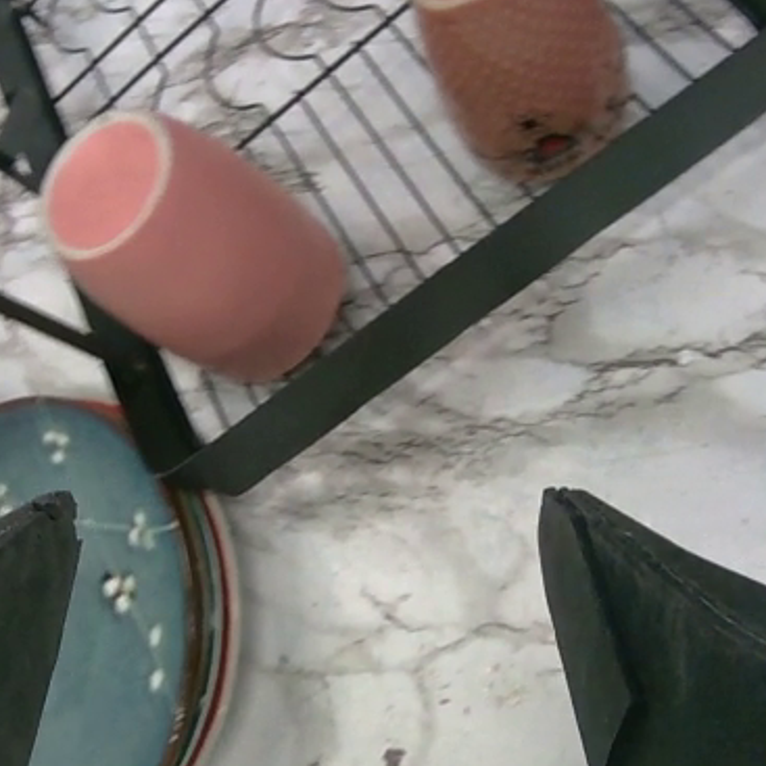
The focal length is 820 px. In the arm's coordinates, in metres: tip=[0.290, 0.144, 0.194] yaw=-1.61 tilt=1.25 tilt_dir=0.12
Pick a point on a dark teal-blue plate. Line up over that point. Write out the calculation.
Dark teal-blue plate: at (113, 721)
Where the gripper would land: (552, 597)
Offset right in the picture ≈ -0.165 m
Offset up in the picture ≈ -0.042 m
Picture right, in the arm's axes = (cos(yaw), sin(yaw)) = (cos(-1.61), sin(-1.61)) = (-0.039, -0.999)
Picture up, in the arm's axes = (-sin(yaw), cos(yaw)) = (0.999, -0.039)
Move = offset right * picture right + offset up * picture up = -0.165 * (-0.039, -0.999) + (-0.042) * (0.999, -0.039) = (-0.036, 0.166) m
New position = tip + move = (0.290, 0.144) + (-0.036, 0.166) = (0.254, 0.310) m
Length of the move = sqrt((-0.036)^2 + 0.166^2) = 0.170 m
Already lined up (within 0.02 m)? 0.170 >= 0.02, so no
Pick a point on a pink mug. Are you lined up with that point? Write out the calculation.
Pink mug: at (174, 230)
Where the gripper would land: (552, 597)
Offset right in the picture ≈ -0.082 m
Offset up in the picture ≈ 0.112 m
Picture right, in the arm's axes = (cos(yaw), sin(yaw)) = (cos(-1.61), sin(-1.61)) = (-0.039, -0.999)
Picture up, in the arm's axes = (-sin(yaw), cos(yaw)) = (0.999, -0.039)
Move = offset right * picture right + offset up * picture up = -0.082 * (-0.039, -0.999) + 0.112 * (0.999, -0.039) = (0.115, 0.078) m
New position = tip + move = (0.290, 0.144) + (0.115, 0.078) = (0.405, 0.222) m
Length of the move = sqrt(0.115^2 + 0.078^2) = 0.139 m
Lined up (within 0.02 m)? 0.139 >= 0.02, so no
